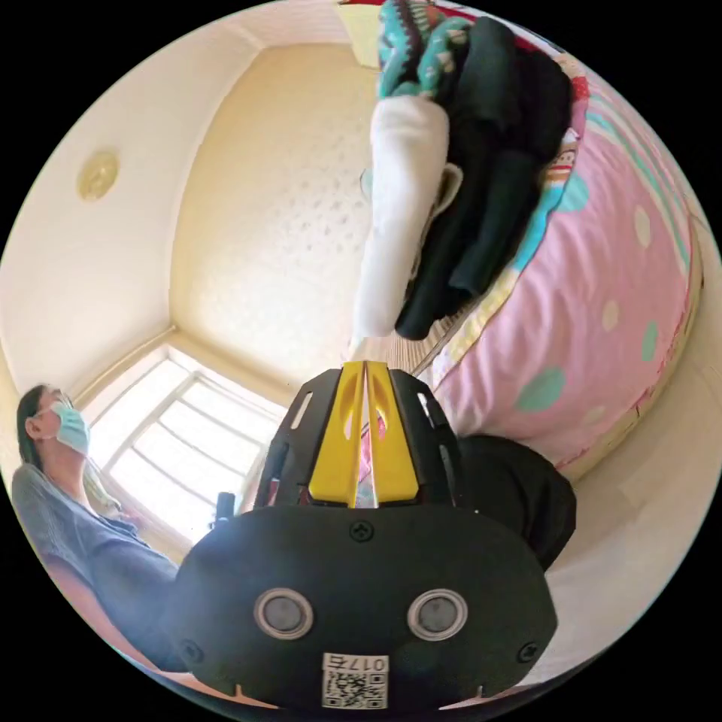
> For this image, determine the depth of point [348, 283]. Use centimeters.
I'd say 163.2cm.
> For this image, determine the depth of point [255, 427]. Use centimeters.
I'd say 218.5cm.
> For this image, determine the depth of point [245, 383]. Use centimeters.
I'd say 225.3cm.
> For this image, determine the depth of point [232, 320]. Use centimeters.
I'd say 205.6cm.
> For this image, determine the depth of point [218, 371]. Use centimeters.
I'd say 217.9cm.
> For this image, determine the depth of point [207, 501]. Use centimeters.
I'd say 138.6cm.
